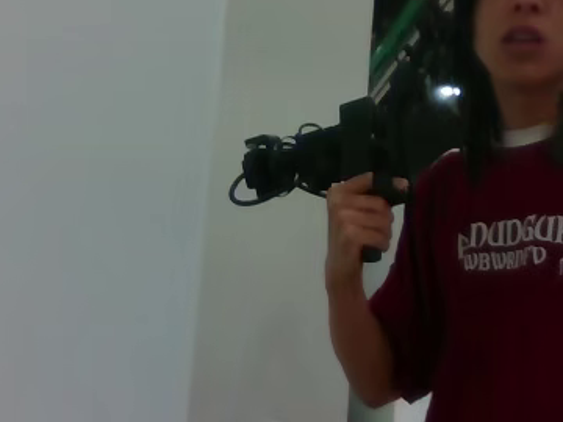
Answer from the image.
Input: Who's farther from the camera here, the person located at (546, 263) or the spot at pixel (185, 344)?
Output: the person located at (546, 263)
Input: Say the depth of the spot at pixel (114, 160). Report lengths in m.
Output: 0.797 meters
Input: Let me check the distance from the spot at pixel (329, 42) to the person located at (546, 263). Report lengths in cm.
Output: 104.9 centimeters
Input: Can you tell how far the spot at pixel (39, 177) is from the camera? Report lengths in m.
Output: 0.781 meters
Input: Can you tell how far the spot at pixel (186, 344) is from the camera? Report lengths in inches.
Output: 30.7 inches
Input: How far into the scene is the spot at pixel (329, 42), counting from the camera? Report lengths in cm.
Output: 202.9 centimeters
